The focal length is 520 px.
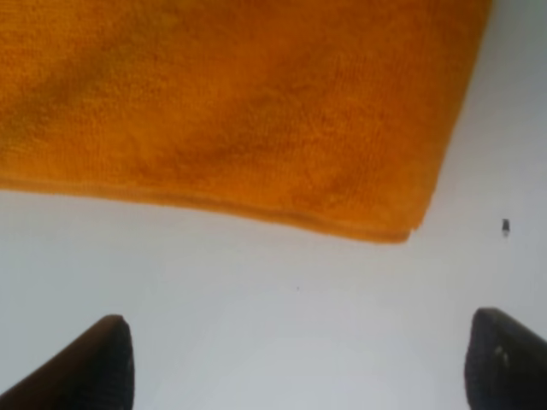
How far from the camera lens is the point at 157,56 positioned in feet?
0.541

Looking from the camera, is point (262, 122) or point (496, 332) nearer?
point (496, 332)

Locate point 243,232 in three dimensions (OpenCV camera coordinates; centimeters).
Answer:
(-1.0, 1.1, 18.2)

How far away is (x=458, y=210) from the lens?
0.172m

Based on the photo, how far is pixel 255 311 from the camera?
19.0 cm

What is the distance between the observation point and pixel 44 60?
17.4 centimetres

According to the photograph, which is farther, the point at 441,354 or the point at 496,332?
the point at 441,354

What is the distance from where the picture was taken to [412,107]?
0.156 metres

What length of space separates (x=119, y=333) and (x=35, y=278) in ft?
0.371

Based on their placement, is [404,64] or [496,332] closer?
[496,332]

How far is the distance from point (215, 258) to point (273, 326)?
33mm

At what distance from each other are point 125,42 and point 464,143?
0.112m

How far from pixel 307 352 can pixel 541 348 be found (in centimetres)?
11.3

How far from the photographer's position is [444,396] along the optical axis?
0.191 metres

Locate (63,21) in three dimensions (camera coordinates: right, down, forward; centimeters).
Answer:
(-6.7, -5.8, 17.0)

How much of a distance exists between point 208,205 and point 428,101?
0.255 ft

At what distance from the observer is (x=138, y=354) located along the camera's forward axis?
206mm

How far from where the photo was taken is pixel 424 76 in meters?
0.153

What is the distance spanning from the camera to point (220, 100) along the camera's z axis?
0.170 m

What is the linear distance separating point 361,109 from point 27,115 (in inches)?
4.35

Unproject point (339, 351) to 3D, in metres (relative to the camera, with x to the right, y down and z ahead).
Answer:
(0.025, 0.055, 0.191)
